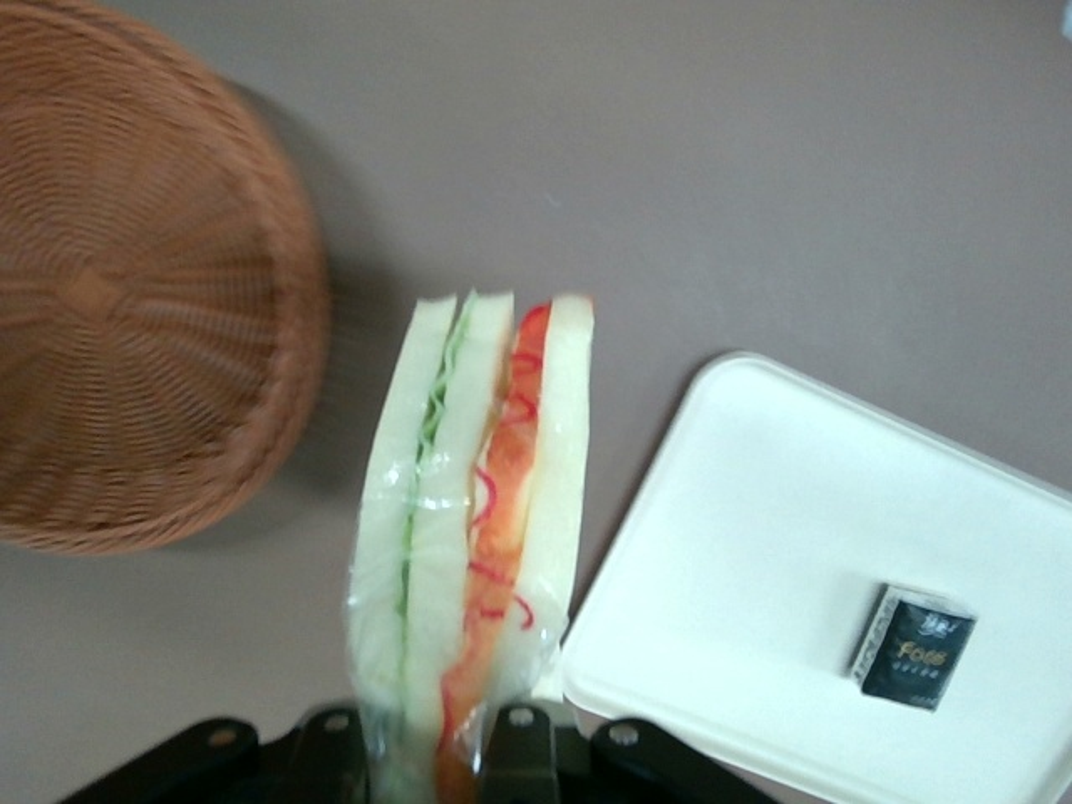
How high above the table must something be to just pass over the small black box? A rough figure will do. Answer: 3 cm
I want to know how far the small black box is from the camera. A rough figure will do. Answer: 42 cm
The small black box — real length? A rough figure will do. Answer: 7 cm
